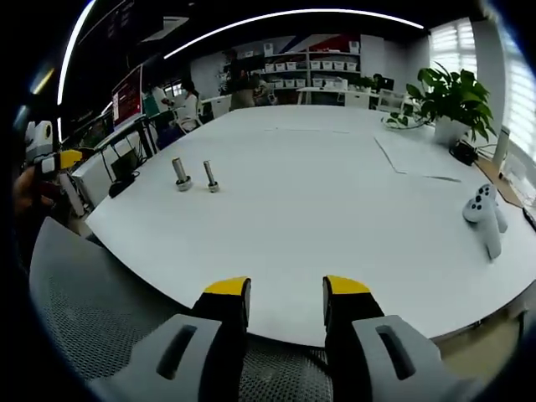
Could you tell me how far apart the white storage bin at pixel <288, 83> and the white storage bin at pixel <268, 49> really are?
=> 138.6 centimetres
